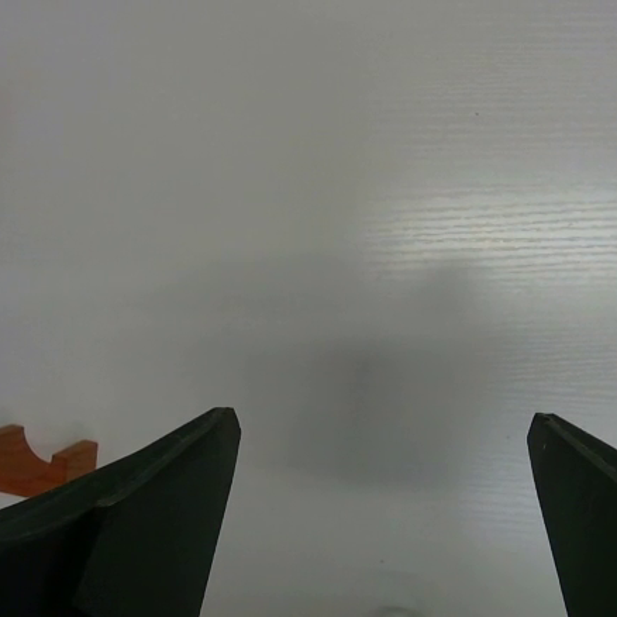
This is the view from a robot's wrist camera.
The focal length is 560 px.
Is the tool tip left of the arch at pixel (x=27, y=457)?
A. Yes
B. No
B.

Checking: how far is the arch at pixel (x=27, y=457) from my camera right now?
A. 33.5 centimeters
B. 59.5 centimeters
A.

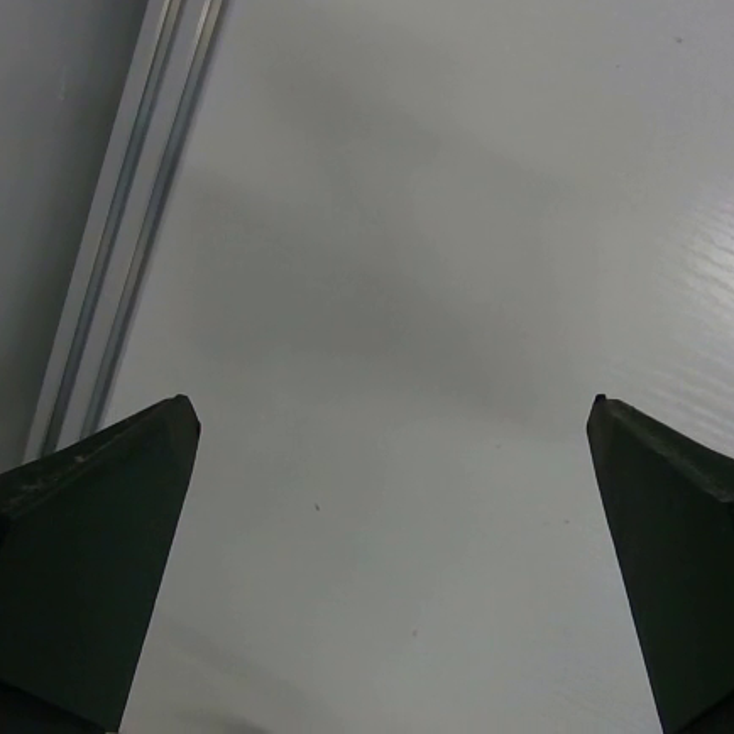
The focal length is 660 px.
Is the tool tip left of the aluminium rail at pixel (x=125, y=210)?
A. Yes
B. No
B.

Checking: how far is the aluminium rail at pixel (x=125, y=210) from my camera right now?
A. 57.0 centimeters
B. 29.9 centimeters
B.

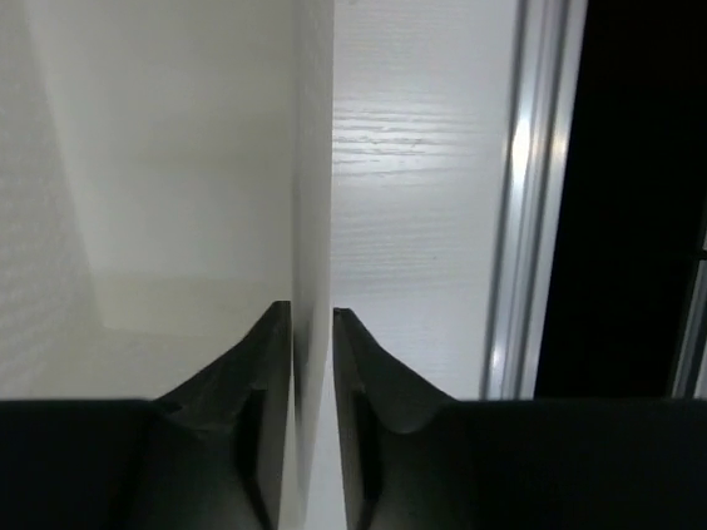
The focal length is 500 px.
Is the tool tip left of the aluminium rail at pixel (x=534, y=189)?
A. Yes
B. No
A.

Checking: how far is the aluminium rail at pixel (x=534, y=189) from my camera right now?
A. 16.1 centimeters
B. 26.7 centimeters
B.

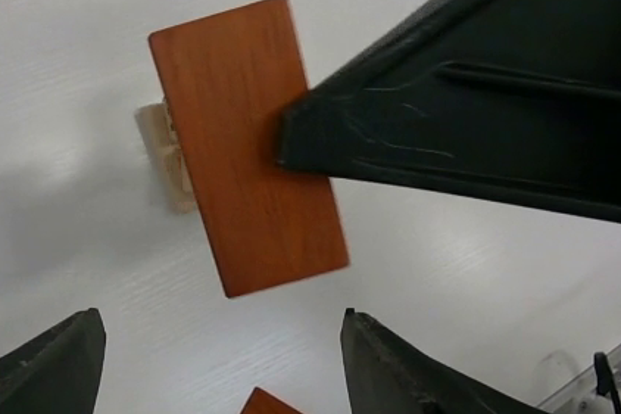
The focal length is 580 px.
Checking: how far is the arch from my camera right now?
A. 24.8 centimeters
B. 17.4 centimeters
C. 8.6 centimeters
D. 12.3 centimeters
D.

